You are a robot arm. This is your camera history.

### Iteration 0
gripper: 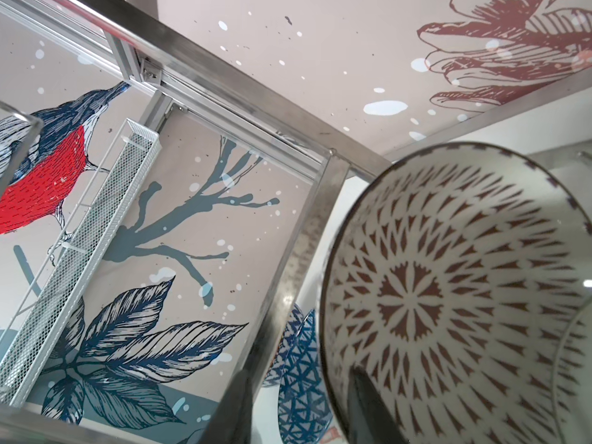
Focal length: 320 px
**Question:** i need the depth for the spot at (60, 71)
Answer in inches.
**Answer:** Approx. 21.8 inches

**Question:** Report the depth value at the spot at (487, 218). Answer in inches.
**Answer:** Approx. 5.4 inches

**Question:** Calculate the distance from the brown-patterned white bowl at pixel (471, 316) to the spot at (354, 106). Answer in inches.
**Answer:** Approx. 13.7 inches


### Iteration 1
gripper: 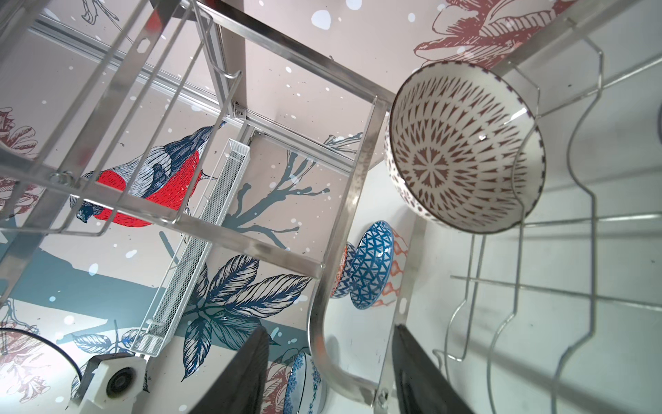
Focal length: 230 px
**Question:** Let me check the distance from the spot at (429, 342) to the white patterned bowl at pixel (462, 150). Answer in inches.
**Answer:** Approx. 7.5 inches

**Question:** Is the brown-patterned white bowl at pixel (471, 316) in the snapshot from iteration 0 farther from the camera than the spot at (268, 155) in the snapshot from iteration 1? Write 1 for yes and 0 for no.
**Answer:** 0

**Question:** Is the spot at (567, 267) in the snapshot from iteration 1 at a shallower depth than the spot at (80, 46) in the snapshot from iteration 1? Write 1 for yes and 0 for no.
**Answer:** 1

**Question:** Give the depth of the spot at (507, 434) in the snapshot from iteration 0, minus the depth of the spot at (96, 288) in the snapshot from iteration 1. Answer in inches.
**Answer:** -16.1 inches

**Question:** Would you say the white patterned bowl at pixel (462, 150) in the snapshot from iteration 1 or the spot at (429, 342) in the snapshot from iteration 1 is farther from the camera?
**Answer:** The spot at (429, 342) in the snapshot from iteration 1

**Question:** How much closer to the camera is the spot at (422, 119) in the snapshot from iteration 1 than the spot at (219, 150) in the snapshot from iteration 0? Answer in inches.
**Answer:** 17.4 inches

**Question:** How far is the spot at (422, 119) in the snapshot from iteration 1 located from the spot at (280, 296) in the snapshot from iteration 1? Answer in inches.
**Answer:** Approx. 22.5 inches

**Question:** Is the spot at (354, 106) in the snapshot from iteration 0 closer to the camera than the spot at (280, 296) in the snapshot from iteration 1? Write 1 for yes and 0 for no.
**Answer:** 1

